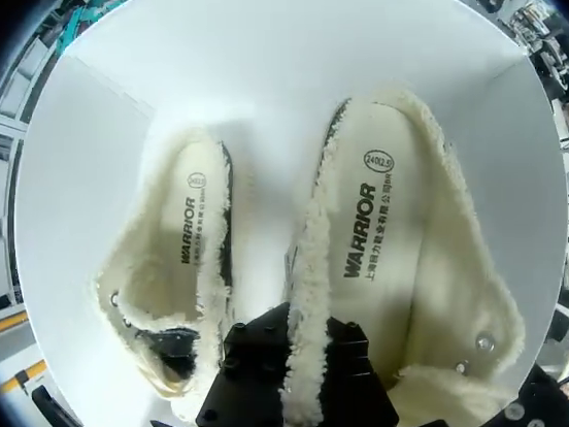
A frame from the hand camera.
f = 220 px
Any idea how far the spot at (414,84) is from the shoebox at pixel (268,56)?
=> 219 millimetres
Is the spot at (414,84) more distant from the camera than 100 millimetres? (Y/N)
=> Y
Where along the depth axis is the spot at (458,119), counting from the camera?
=> 239 millimetres
Quick sanity check: the spot at (339,56) more than 500 millimetres out from the camera? (Y/N)
=> N
For this image, determine the depth of the shoebox at pixel (268,56).
=> 242 millimetres
